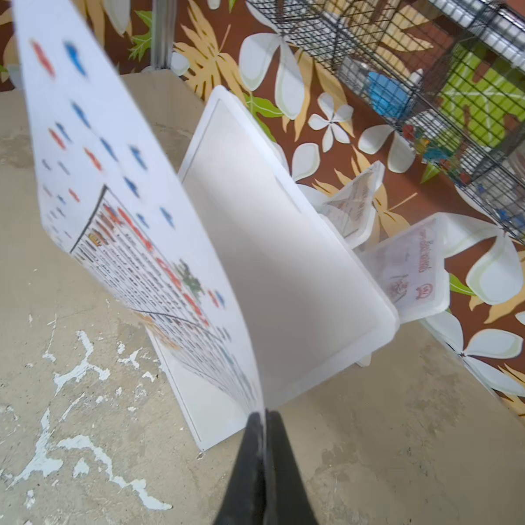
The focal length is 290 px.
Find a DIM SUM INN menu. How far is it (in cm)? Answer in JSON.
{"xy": [180, 257], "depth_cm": 8.9}
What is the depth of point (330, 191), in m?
0.649
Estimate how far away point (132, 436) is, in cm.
35.0
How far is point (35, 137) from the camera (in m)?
0.101
